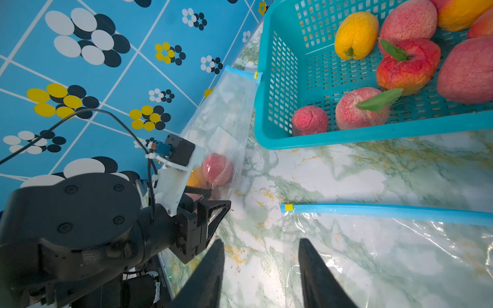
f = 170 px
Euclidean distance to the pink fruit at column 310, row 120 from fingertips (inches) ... 7.9
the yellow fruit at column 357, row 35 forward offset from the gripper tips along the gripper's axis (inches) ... 10.0
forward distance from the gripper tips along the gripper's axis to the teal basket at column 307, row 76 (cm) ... 31.9
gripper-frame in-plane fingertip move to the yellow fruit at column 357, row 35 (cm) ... right 15.3 and up 11.8
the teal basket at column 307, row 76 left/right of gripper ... right
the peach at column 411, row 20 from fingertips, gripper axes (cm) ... right 20.3, up 13.0 and forward 21.5
